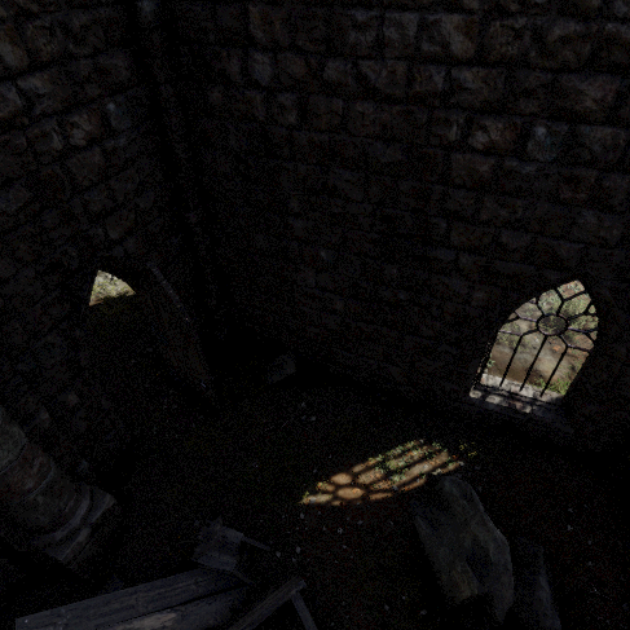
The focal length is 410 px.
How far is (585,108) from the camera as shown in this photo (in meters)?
4.49

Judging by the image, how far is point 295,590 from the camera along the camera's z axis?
5730 mm

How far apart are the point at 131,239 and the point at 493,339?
6.28 m

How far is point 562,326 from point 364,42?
850 centimetres

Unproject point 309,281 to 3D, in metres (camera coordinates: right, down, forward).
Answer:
(-0.08, -0.63, 7.73)

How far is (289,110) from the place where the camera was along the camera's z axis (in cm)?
584

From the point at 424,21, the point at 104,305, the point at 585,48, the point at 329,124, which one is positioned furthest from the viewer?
the point at 104,305

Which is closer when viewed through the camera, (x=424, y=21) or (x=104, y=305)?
(x=424, y=21)

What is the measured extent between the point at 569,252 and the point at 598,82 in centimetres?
206

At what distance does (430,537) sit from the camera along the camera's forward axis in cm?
644

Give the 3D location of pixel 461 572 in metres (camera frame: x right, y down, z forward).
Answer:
(2.02, 3.53, 5.61)

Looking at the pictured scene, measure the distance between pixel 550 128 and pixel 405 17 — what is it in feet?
6.86

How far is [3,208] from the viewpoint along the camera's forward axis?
15.8 ft

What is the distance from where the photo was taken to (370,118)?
545 cm

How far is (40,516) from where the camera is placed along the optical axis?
564 centimetres

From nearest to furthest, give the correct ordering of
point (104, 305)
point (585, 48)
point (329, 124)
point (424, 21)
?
point (585, 48), point (424, 21), point (329, 124), point (104, 305)

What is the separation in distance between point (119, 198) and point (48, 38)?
79.7 inches

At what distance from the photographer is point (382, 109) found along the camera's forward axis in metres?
5.33

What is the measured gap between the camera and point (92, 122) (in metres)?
5.54

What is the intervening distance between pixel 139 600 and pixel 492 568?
4835 millimetres

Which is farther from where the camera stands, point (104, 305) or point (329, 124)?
point (104, 305)

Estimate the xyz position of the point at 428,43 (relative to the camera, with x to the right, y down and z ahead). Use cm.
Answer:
(131, -311, 470)
